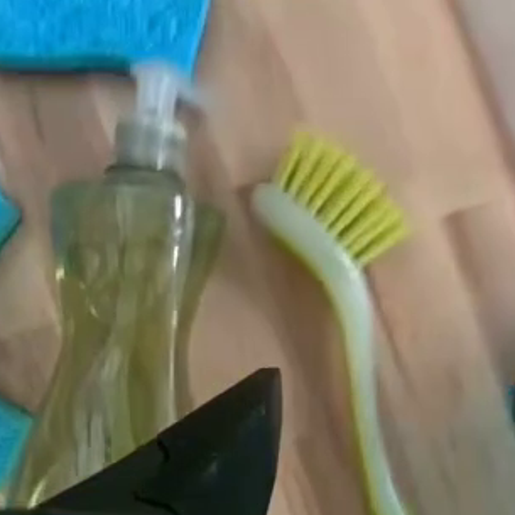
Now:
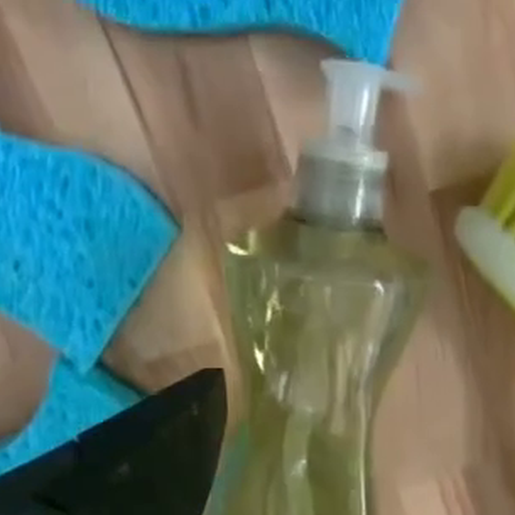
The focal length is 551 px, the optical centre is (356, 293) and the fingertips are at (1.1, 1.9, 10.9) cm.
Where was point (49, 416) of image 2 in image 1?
out of view
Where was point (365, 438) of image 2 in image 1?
[175, 344]
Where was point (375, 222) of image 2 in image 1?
[175, 171]
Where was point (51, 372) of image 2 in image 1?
out of view
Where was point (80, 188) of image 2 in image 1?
out of view
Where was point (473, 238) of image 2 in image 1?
[263, 203]
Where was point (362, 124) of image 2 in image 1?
[162, 104]
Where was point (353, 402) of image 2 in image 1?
[162, 305]
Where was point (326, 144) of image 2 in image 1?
[135, 115]
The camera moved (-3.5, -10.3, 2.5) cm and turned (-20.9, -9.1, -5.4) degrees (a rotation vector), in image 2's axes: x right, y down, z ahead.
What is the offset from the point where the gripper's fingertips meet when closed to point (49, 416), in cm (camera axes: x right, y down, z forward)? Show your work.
Same point in image 1: out of view, so can't triangulate
Depth ~ 19.7 cm
Right of the camera ~ -11.1 cm
Down from the camera ~ 4.5 cm
Offset = (right, down, depth) - fingertips = (-11.1, 4.5, 19.7) - (1.1, 1.9, 10.9) = (-12.2, 2.6, 8.8) cm
Between the fingers? no
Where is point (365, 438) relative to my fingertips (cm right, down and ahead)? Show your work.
Same point in image 1: (175, 344)
Lens distortion: small
Corrected for the turn = (175, 344) rotated by (20.9, 9.1, 5.4) degrees = (269, 127)
Parallax in y = 127 - 438 = -311 px
Pixels from centre = 127 - 293 = -166 px
Depth = (focal length * move down - pixels from centre * move ahead) / parallax = (551 * (-10.3) - (-166) * 2.5) / (-311) = (-5675.3 - (-415)) / (-311) = -5260.3 / (-311) = 16.9 cm
Right of the camera = (x - centre x) * depth / focal length = (365 - 356) * 16.9 / 551 = 0.3 cm
Down from the camera = (y - centre y) * depth / focal length = (438 - 293) * 16.9 / 551 = 4.4 cm
Offset = (right, down, depth) - fingertips = (0.3, 4.4, 16.9) - (1.1, 1.9, 10.9) = (-0.8, 2.5, 6.0) cm
Between the fingers? no
